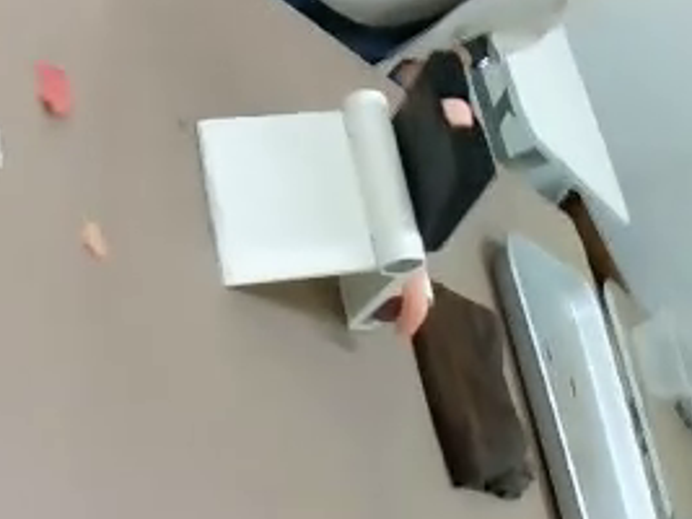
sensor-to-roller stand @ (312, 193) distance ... 0.526 m.
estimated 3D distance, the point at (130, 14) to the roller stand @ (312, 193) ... 0.146 m.
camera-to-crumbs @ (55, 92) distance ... 0.435 m.
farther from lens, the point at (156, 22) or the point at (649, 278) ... The point at (649, 278).
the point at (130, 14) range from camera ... 0.514 m.
